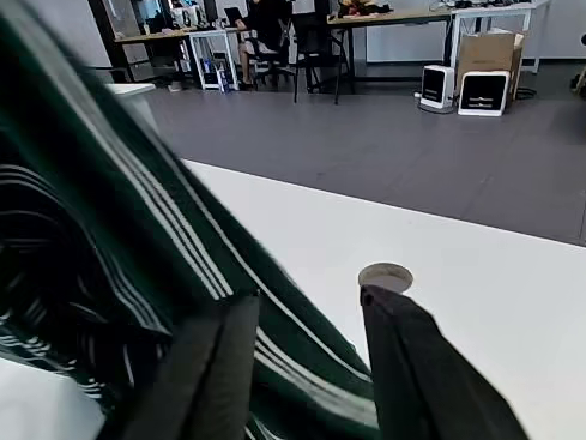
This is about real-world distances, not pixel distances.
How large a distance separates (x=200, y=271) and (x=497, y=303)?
10.85 inches

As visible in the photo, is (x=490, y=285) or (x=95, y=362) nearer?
(x=95, y=362)

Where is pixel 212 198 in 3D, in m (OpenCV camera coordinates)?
(-0.026, -0.007, 0.121)

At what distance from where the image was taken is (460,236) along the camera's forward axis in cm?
37.7

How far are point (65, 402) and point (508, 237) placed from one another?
0.420 meters

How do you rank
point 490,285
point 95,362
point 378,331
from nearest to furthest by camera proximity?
point 378,331 → point 95,362 → point 490,285

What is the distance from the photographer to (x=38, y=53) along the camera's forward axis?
0.101 m

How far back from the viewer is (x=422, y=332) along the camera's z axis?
6.9 centimetres

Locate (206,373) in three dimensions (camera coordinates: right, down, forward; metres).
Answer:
(-0.015, 0.027, 0.063)

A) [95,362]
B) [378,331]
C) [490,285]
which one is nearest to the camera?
[378,331]

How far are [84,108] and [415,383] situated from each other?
10.6cm

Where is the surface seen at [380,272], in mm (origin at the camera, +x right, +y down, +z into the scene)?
(88, 53, 354)

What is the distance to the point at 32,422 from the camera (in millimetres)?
263

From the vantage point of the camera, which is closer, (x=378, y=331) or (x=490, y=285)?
(x=378, y=331)

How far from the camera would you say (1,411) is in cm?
27.4

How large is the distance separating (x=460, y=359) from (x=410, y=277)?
0.292 meters

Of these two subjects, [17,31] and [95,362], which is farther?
[95,362]

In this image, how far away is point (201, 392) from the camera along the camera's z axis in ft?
0.198

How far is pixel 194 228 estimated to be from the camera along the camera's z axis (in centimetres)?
11.5

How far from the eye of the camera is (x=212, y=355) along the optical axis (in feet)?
0.220

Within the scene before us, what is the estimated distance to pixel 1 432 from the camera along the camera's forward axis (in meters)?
0.258

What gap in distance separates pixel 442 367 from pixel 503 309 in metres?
0.276
